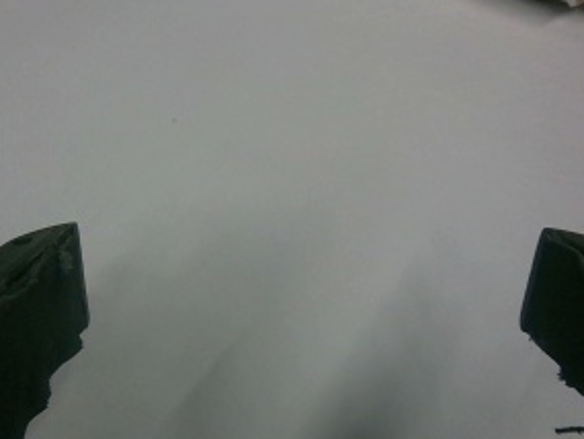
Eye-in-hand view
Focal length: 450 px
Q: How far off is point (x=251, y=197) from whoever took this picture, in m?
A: 0.164
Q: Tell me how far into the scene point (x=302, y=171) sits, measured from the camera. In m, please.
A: 0.172
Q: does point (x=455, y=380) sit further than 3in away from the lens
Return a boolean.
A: True
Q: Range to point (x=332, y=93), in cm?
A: 19.7
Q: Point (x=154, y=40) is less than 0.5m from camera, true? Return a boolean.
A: True
